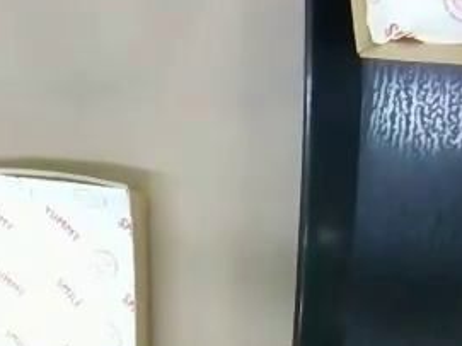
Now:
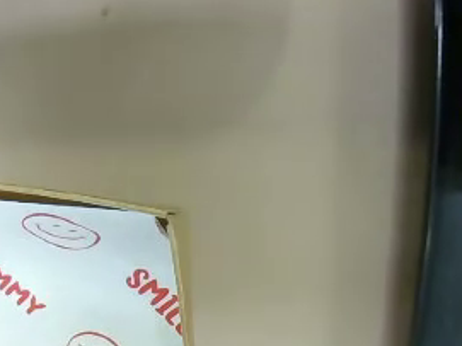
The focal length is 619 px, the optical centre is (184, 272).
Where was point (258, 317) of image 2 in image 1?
[165, 199]
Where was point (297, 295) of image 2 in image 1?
[203, 176]
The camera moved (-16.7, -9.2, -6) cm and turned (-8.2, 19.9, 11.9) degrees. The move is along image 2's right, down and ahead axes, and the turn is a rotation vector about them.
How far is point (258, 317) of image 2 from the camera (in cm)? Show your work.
Match in image 1: (165, 199)
Lens distortion: small
Without the rotation = (165, 199) rotated by (8.2, -19.9, -11.9) degrees = (-91, 127)
Disparity in x = -91 - 258 = -349 px
Pixels from centre = -91 - 184 = -275 px
Depth = (focal length * move right - pixels from centre * move ahead) / disparity = (619 * (-16.7) - (-275) * (-6)) / (-349) = (-10337.3 - 1650) / (-349) = -11987.3 / (-349) = 34.3 cm
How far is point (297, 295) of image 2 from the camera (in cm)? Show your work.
Match in image 1: (203, 176)
Lens distortion: small
Without the rotation = (203, 176) rotated by (8.2, -19.9, -11.9) degrees = (-54, 96)
Disparity in x = -54 - 297 = -351 px
Pixels from centre = -54 - 184 = -238 px
Depth = (focal length * move right - pixels from centre * move ahead) / disparity = (619 * (-16.7) - (-238) * (-6)) / (-351) = (-10337.3 - 1428) / (-351) = -11765.3 / (-351) = 33.5 cm
